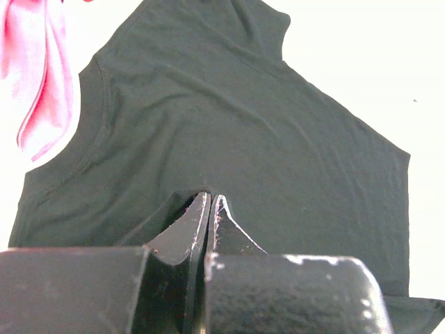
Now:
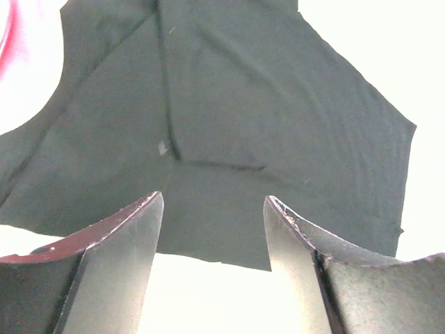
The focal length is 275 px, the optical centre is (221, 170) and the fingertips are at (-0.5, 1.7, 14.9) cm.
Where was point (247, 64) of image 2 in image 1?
[236, 107]
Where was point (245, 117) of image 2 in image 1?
[237, 151]
